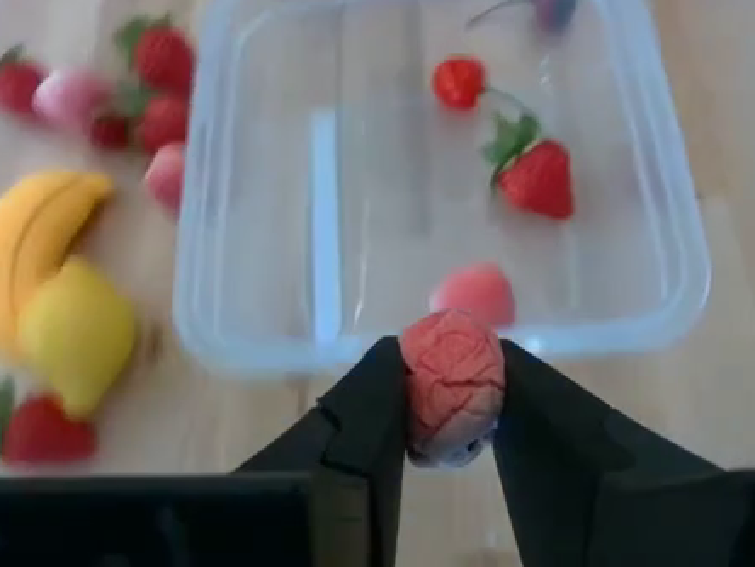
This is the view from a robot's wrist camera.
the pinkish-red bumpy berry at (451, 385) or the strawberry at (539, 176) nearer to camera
the pinkish-red bumpy berry
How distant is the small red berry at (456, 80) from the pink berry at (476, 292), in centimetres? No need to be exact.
11 cm
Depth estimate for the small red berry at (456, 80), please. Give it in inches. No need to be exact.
10 in
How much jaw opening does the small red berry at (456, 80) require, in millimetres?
24 mm
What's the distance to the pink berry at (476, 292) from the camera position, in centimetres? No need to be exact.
21 cm
